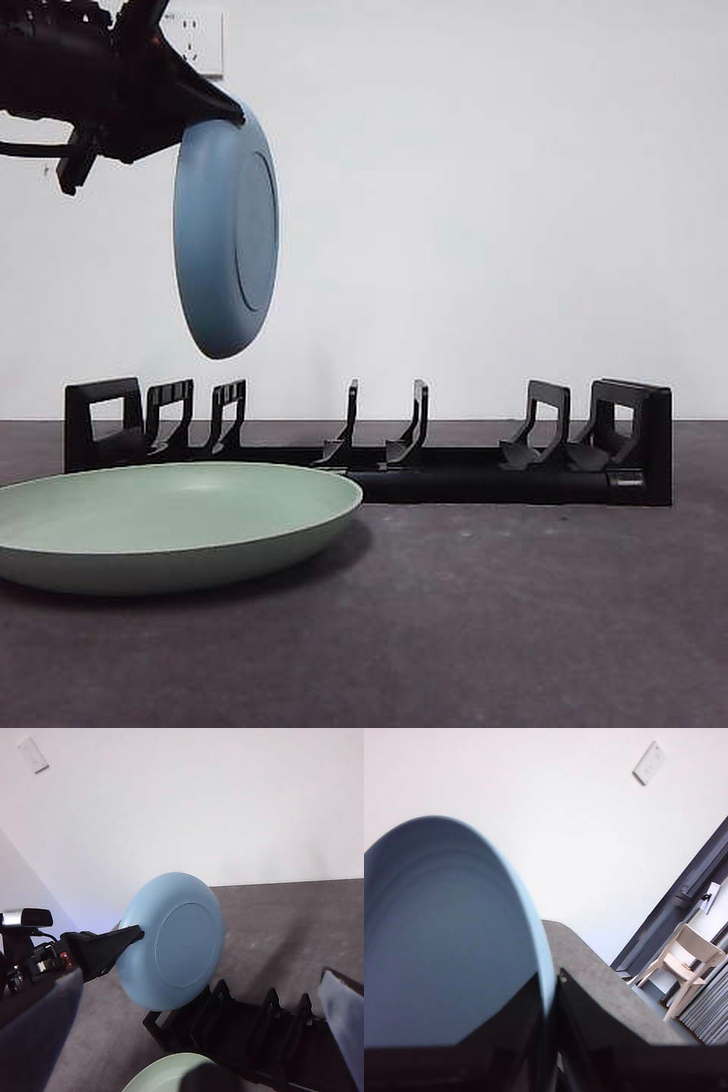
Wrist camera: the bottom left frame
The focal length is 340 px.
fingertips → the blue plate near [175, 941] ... 0.270 m
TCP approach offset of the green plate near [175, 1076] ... 0.260 m
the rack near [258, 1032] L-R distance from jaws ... right: 0.013 m
